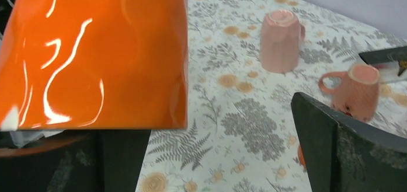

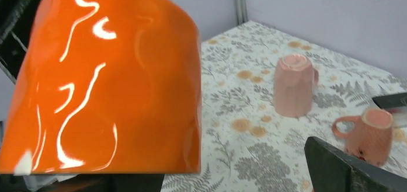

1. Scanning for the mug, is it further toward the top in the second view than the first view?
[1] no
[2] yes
[1] no
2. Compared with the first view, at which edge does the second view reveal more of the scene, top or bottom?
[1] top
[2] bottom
[1] top
